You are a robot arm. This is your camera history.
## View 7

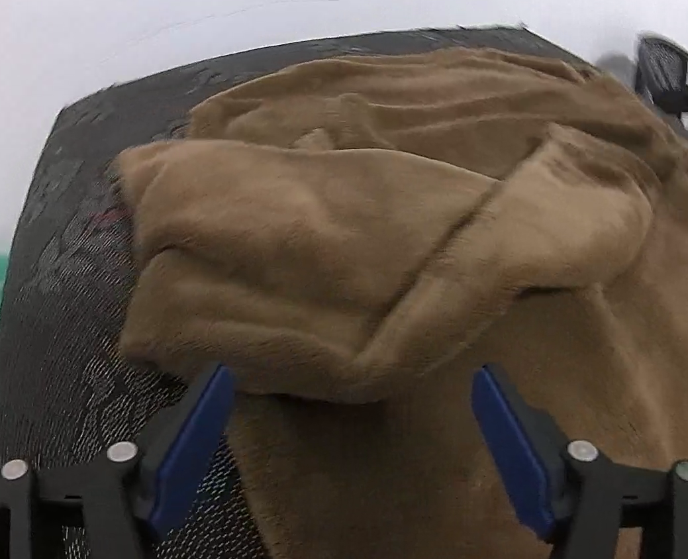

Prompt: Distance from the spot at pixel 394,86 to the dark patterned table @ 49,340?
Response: 13.0 inches

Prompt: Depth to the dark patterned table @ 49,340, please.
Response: 7.4 inches

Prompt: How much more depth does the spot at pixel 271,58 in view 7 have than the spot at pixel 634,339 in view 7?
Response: 10.0 inches

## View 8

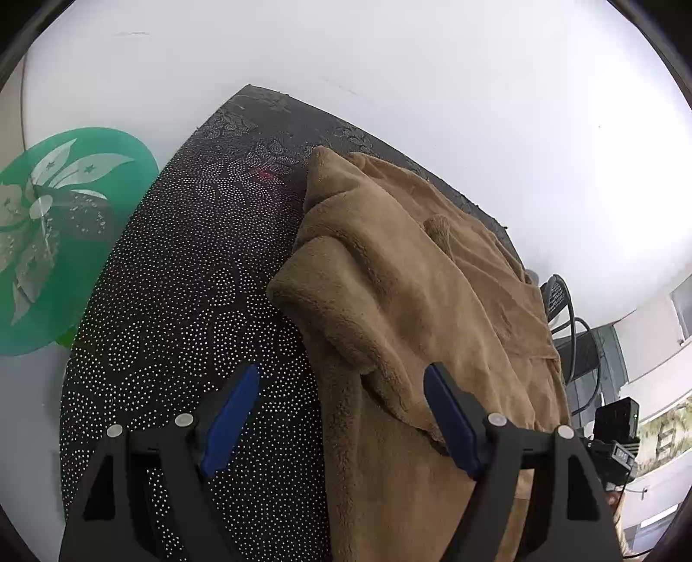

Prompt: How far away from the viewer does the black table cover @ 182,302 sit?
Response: 5.2 inches

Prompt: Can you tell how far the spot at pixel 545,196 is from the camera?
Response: 20.6 inches

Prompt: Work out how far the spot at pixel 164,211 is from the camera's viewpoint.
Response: 6.0 inches

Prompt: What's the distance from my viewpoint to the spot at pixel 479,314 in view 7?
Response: 6.2 inches

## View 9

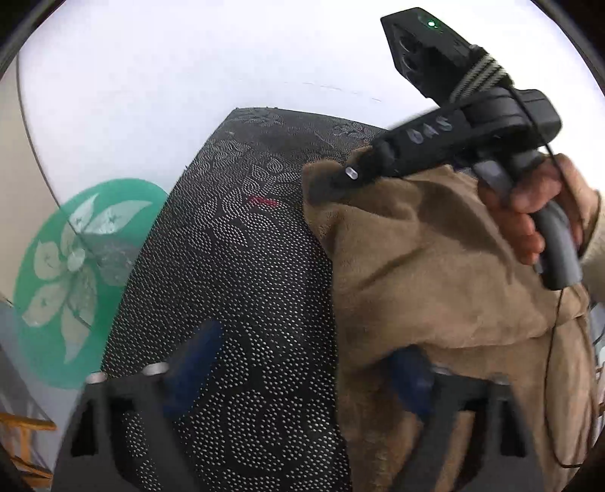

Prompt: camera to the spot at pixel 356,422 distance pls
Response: 3.4 inches

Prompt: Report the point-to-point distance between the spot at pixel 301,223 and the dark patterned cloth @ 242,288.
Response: 2.8 inches

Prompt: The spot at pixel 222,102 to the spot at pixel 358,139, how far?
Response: 9.9 inches

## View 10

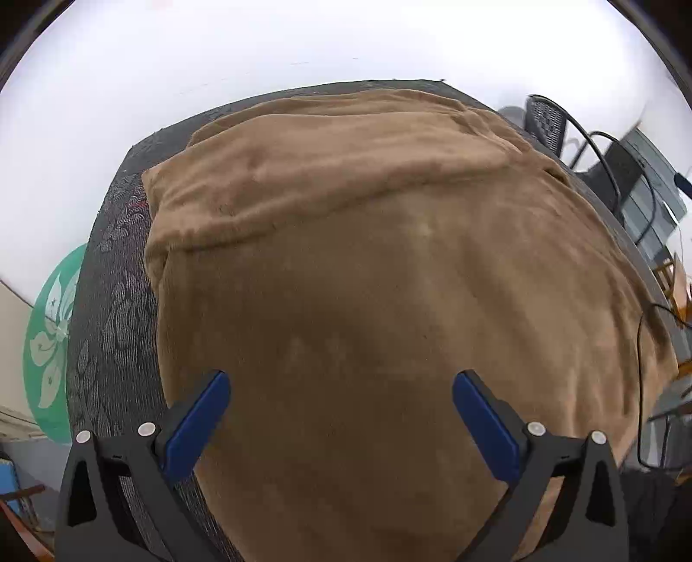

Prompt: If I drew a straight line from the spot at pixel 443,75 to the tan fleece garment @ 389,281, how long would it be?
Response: 27.8 inches

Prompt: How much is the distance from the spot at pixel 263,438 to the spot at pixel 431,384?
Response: 3.6 inches

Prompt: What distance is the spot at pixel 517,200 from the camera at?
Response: 8.3 inches

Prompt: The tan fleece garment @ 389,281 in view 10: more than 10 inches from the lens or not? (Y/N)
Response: N

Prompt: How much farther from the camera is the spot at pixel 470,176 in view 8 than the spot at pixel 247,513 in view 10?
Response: 16.4 inches

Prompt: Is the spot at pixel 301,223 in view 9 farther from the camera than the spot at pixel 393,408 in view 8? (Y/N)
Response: Y

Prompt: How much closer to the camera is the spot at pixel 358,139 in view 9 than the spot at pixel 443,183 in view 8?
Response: 7.2 inches

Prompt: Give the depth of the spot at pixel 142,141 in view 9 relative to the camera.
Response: 14.1 inches

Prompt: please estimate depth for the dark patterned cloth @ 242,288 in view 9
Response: 5.3 inches

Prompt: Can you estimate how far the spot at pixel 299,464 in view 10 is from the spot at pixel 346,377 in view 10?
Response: 2.0 inches

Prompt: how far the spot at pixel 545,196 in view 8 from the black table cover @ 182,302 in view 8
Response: 31.2 inches

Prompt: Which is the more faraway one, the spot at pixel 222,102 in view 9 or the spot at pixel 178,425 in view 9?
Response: The spot at pixel 222,102 in view 9

